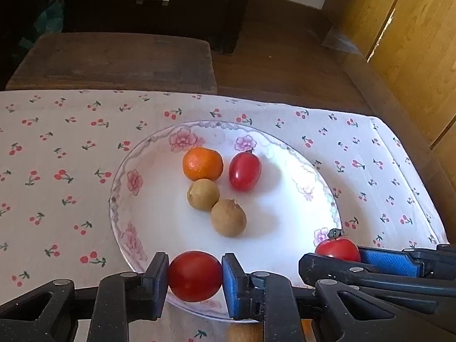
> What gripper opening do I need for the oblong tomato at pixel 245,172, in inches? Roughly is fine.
The oblong tomato at pixel 245,172: about 1 inch.
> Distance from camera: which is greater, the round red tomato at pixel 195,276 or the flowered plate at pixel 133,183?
The flowered plate is the more distant one.
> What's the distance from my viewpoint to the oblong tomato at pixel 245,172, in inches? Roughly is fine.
10 inches or so.
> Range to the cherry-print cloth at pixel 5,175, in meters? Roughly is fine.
I'd estimate 0.25 meters.
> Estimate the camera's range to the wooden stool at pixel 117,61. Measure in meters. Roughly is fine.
The camera is 0.38 meters from the wooden stool at pixel 117,61.
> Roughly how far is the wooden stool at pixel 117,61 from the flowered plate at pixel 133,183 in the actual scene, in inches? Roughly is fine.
About 9 inches apart.
